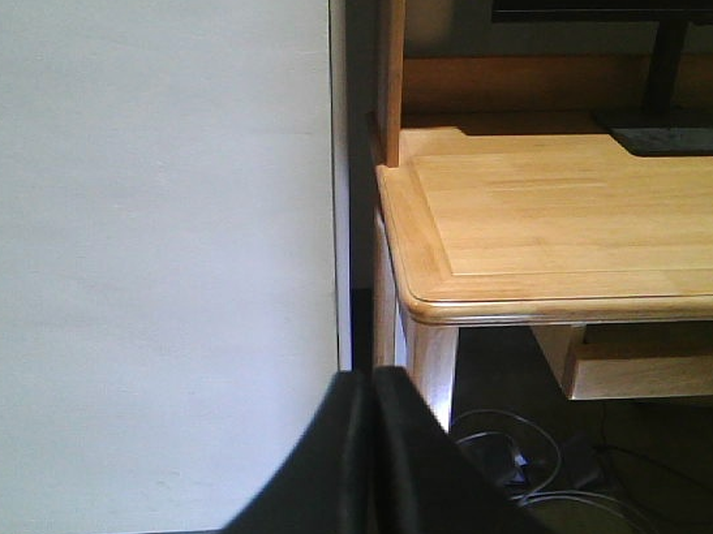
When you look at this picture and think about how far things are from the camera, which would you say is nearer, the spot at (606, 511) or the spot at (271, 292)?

The spot at (271, 292)

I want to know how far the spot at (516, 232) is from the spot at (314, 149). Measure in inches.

Around 10.3 inches

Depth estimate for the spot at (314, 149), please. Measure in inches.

Around 29.4 inches

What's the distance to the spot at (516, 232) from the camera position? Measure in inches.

Around 24.2 inches

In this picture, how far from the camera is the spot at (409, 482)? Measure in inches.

Around 3.2 inches

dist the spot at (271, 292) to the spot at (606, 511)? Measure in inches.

Around 32.8 inches

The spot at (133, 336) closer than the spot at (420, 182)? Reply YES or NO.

NO

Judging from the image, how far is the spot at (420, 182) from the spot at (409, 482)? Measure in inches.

Around 26.0 inches

